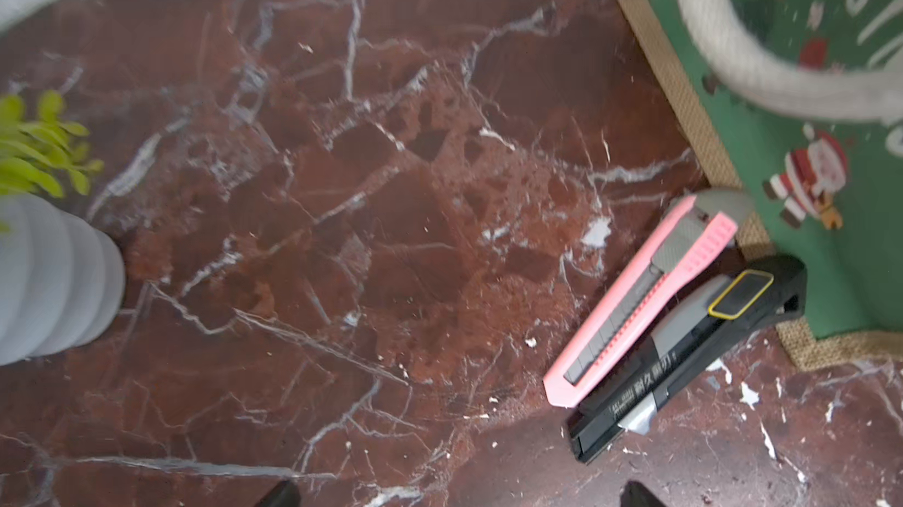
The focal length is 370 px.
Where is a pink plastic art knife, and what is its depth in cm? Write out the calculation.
Position in the image: (694, 230)
Edges: (547, 395), (732, 190)
Span in pixels = sqrt((732 - 547)**2 + (395 - 190)**2) = 276 px
Physical span ~ 15.7 cm
Depth = focal length * physical span / span in pixels = 370 * 15.7 / 276 = 21.0 cm
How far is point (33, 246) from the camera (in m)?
0.22
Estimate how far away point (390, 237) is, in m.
0.26
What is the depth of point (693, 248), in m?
0.21
